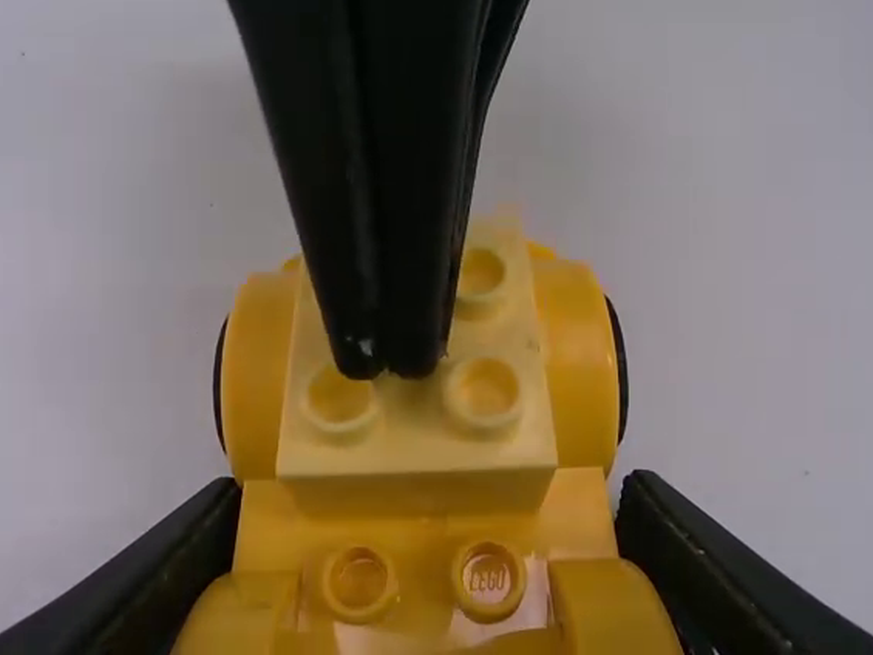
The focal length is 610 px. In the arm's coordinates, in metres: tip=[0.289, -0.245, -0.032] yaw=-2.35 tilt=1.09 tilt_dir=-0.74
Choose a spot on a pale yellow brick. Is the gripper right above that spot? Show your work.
Pale yellow brick: pixel (421, 431)
Spot straight below the gripper: (436, 508)
Gap right in the image: about 0.000 m
Gap up in the image: about 0.001 m
Image right, in the arm's axes = (cos(yaw), sin(yaw)) = (cos(-2.35), sin(-2.35)) = (-0.703, -0.711)
Image up, in the arm's axes = (-sin(yaw), cos(yaw)) = (0.711, -0.703)
Move = gap right * image right + gap up * image up = 0.000 * (-0.703, -0.711) + 0.001 * (0.711, -0.703) = (0.001, -0.001) m
Goal = tip + move = (0.289, -0.245) + (0.001, -0.001) = (0.290, -0.246) m
Distance to move = sqrt(0.001^2 + (-0.001)^2) = 0.001 m
Lined up (within 0.02 m)? 0.001 < 0.02, so yes
